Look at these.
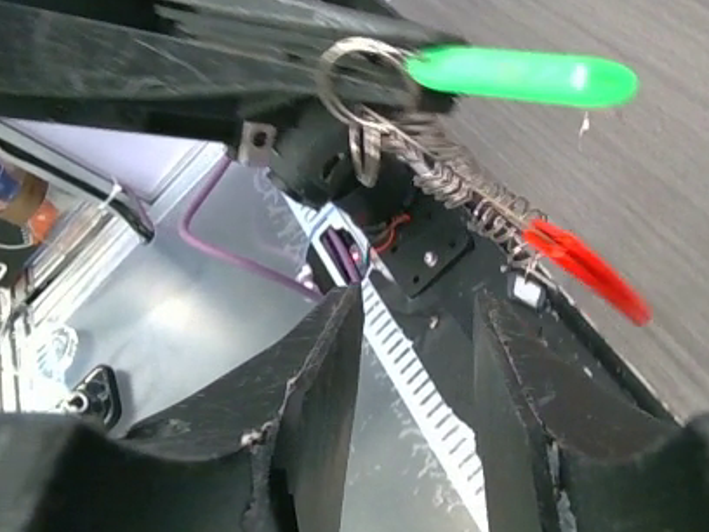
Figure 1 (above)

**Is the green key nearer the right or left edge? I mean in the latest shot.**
right

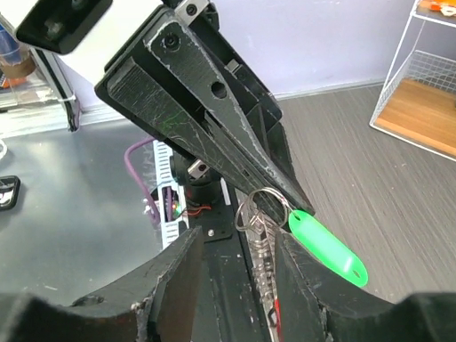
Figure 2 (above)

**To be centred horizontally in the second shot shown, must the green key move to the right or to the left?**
left

